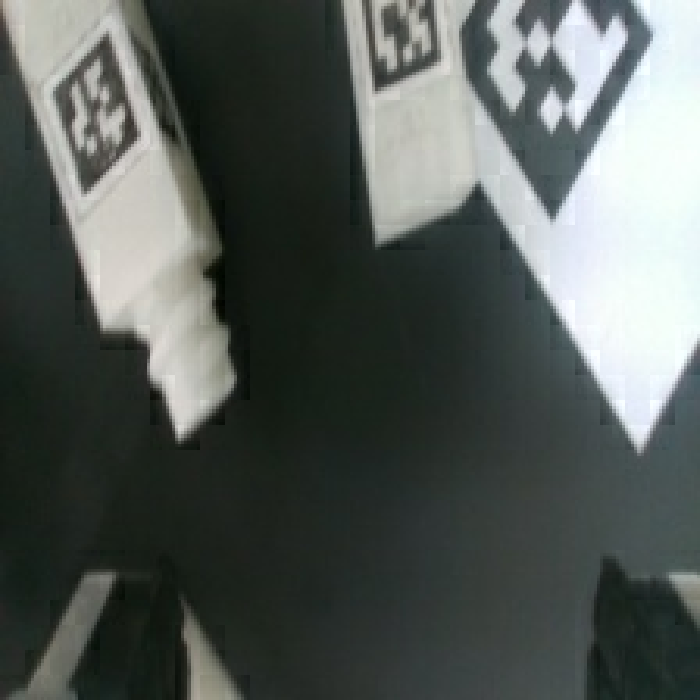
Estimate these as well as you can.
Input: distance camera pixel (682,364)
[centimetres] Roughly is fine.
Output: About 17 cm.
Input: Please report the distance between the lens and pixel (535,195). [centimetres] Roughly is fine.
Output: About 17 cm.
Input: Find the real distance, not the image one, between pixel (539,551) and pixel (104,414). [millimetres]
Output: About 152 mm.
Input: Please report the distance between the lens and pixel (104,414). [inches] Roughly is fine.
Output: About 7 in.
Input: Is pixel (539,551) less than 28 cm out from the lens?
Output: Yes.
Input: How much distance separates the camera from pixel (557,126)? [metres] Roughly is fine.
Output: About 0.17 m.
